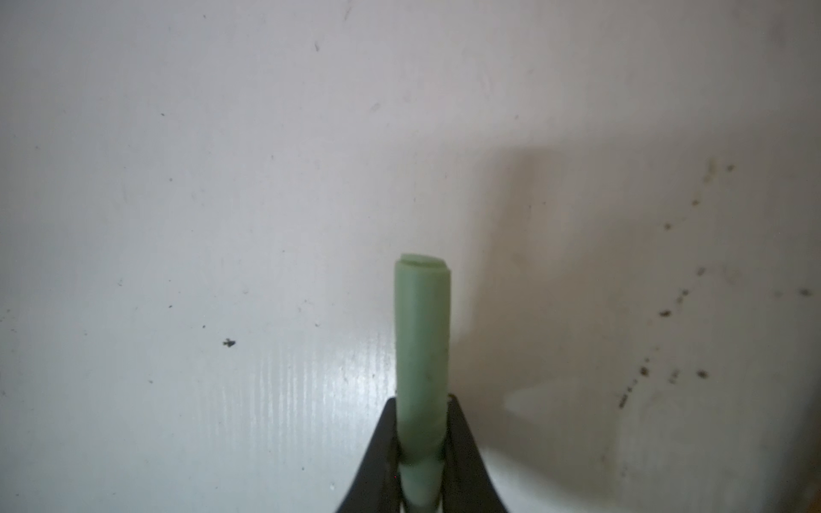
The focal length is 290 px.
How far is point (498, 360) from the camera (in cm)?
9.5
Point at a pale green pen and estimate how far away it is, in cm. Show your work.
Location: (420, 487)
Endpoints: (396, 383), (447, 383)
Span in pixels = 447 - 396 = 51 px
Real span ≈ 1.2 cm
Depth = focal length · real span / span in pixels = 290 · 1.2 / 51 = 6.8 cm
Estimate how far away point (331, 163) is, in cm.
10.8
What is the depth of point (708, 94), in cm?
7.2
